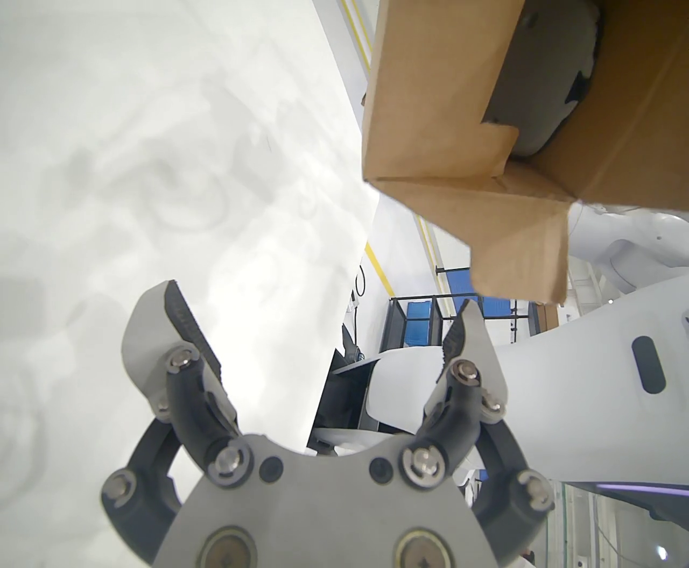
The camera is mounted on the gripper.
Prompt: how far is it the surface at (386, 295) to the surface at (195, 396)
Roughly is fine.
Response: 2.33 m

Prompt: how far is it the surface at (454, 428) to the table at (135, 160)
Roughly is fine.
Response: 0.26 m

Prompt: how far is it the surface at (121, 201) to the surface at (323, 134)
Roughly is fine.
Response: 0.37 m

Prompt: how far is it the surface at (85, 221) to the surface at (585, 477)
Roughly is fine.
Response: 0.59 m

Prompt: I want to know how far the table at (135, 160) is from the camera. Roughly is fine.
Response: 0.19 m

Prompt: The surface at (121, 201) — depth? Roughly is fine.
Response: 0.19 m

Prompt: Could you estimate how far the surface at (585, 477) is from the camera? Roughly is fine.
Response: 0.29 m

